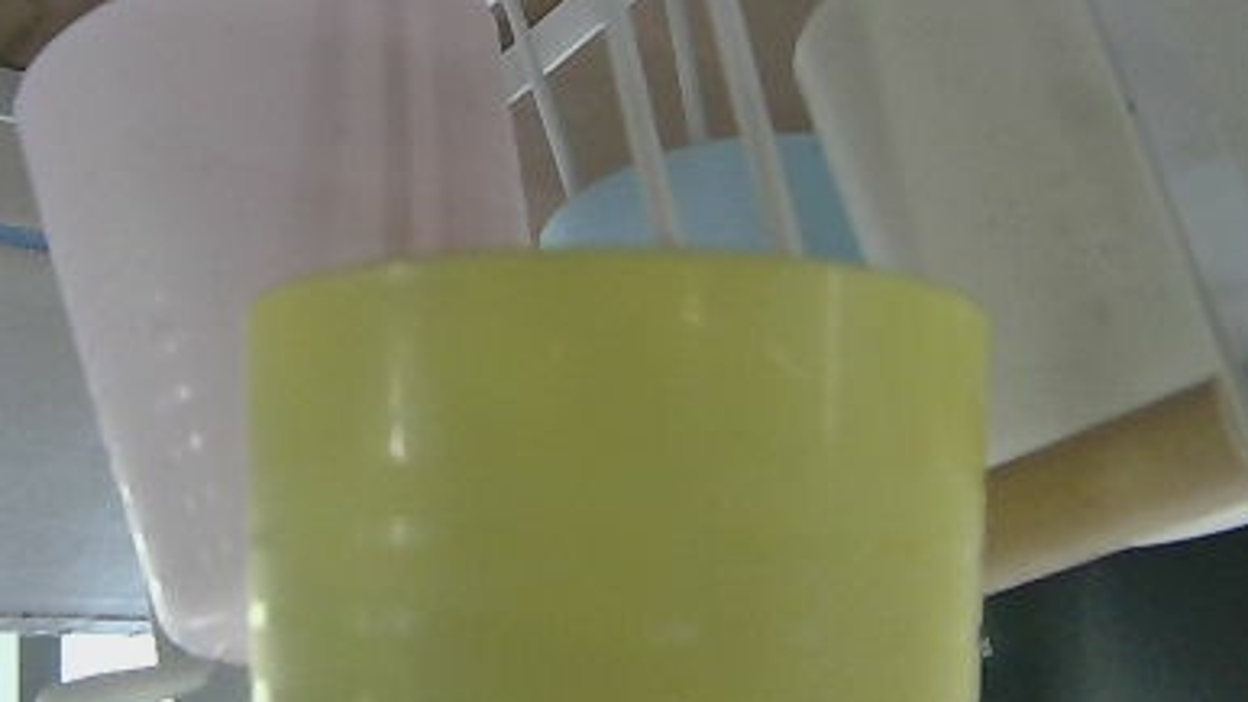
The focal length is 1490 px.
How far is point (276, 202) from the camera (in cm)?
19.2
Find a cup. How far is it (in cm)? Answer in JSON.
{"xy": [619, 522], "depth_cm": 10.2}
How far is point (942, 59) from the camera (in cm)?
21.9
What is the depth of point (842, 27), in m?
0.24
